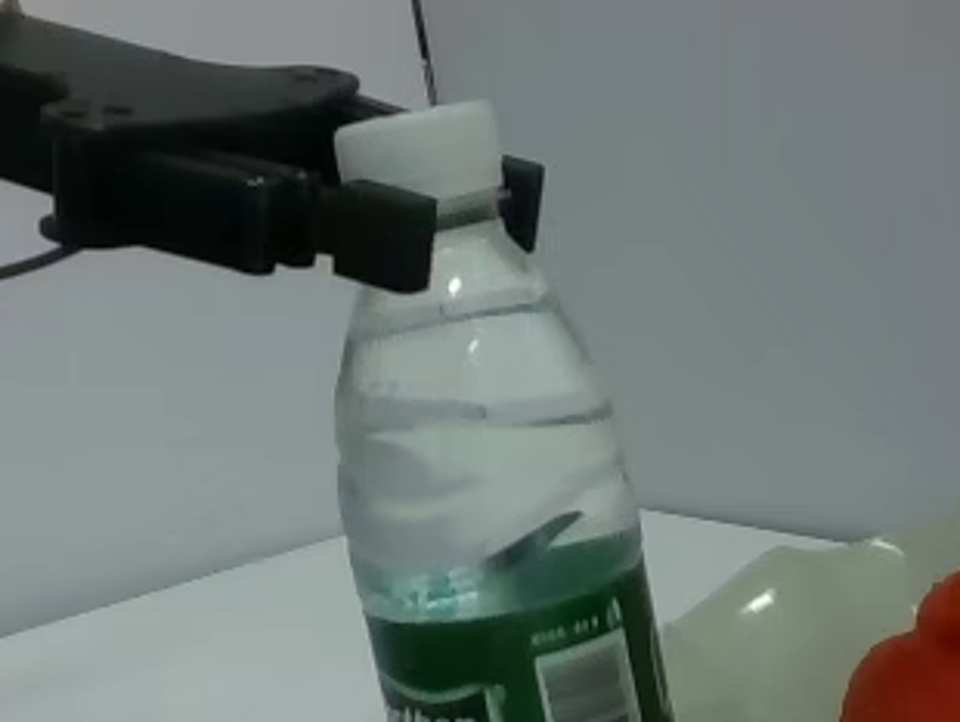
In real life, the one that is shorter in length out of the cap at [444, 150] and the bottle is the cap.
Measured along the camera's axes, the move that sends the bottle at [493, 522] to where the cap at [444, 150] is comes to 1 centimeter to the left, 7 centimeters up and 1 centimeter back.
